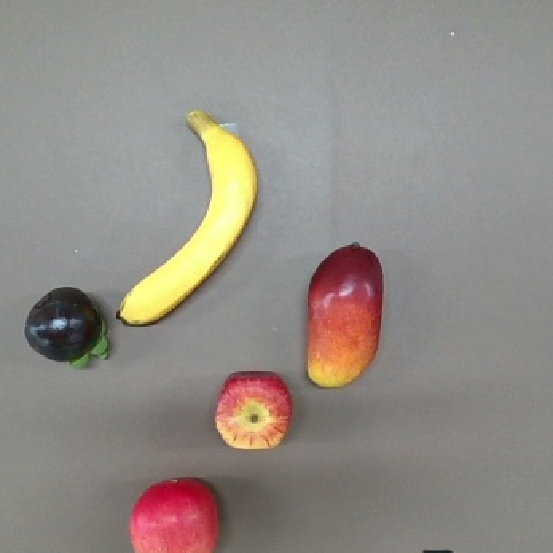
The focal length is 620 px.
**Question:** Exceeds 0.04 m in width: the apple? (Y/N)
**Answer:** Y.

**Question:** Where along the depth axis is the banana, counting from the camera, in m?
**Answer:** The banana sits about 0.511 m away.

